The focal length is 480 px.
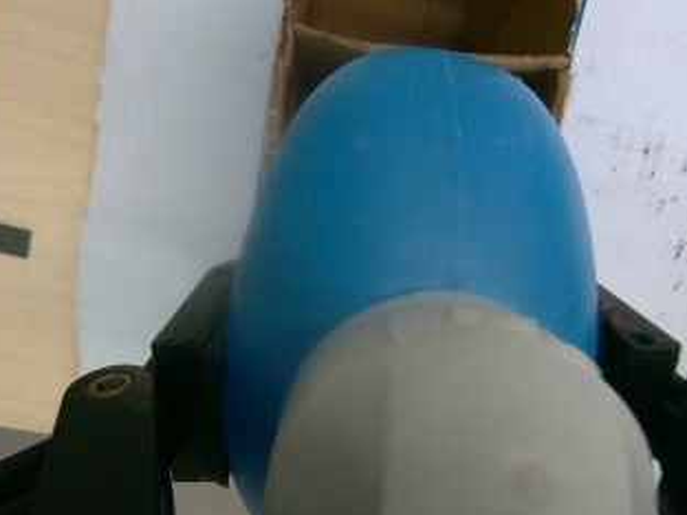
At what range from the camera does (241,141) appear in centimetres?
32.6

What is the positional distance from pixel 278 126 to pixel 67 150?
0.243 m

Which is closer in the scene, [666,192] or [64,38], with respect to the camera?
[64,38]

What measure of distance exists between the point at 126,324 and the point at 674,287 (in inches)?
16.03

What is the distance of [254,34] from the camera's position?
31.3 cm

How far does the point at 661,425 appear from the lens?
0.074 meters

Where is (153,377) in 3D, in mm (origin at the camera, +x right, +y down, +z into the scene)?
(-29, 18, 73)

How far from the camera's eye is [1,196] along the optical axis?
338 millimetres

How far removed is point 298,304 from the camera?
72mm

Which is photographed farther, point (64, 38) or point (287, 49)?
point (64, 38)

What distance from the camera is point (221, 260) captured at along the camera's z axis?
1.117 feet

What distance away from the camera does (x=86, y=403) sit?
6.6cm

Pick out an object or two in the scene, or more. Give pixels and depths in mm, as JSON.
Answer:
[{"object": "bottle", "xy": [417, 203], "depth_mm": 71}, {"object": "box", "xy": [428, 29], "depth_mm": 308}]

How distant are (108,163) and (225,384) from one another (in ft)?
0.976

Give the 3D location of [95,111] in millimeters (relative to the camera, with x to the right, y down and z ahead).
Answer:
(-167, -99, 321)

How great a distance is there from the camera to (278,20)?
312mm

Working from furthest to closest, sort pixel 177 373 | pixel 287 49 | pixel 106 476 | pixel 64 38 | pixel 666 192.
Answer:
1. pixel 666 192
2. pixel 64 38
3. pixel 287 49
4. pixel 177 373
5. pixel 106 476

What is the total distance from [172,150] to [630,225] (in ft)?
1.078
